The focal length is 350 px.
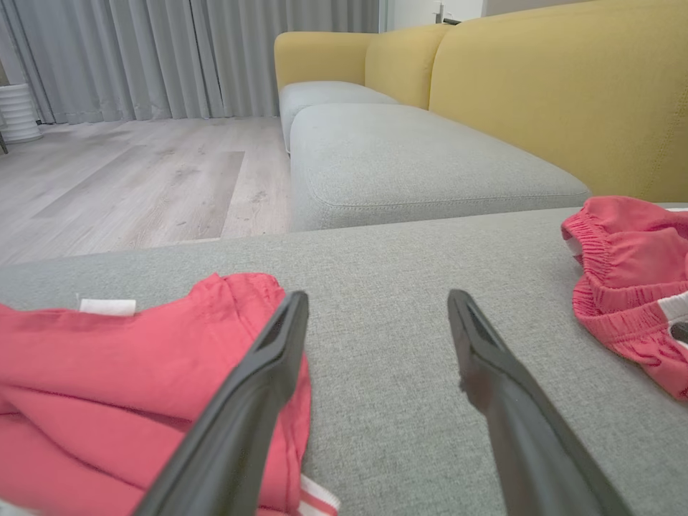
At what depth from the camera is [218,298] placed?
0.21 meters

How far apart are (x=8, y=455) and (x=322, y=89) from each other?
2090mm

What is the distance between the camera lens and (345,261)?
1.002ft

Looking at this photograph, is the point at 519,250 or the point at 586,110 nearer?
the point at 519,250

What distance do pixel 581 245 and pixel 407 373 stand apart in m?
0.17

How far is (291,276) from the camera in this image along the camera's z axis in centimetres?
28.5

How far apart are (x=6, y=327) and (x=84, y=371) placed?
0.199 feet

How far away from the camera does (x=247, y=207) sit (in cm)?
140.7

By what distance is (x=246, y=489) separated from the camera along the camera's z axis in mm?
66

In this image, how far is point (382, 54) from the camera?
207.1 cm

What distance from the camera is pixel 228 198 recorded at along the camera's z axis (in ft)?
4.91

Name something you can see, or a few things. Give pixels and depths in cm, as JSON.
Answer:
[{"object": "shorts", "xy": [641, 266], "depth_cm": 21.6}]

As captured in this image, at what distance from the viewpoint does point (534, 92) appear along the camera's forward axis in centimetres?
85.6

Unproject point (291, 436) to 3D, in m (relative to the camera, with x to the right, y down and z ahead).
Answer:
(-0.023, 0.080, 0.155)

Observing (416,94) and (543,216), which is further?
(416,94)

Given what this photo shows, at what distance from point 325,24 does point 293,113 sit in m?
2.00

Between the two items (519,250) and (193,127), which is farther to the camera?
(193,127)

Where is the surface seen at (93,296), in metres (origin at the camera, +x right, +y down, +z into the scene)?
(-0.195, 0.030, 0.285)
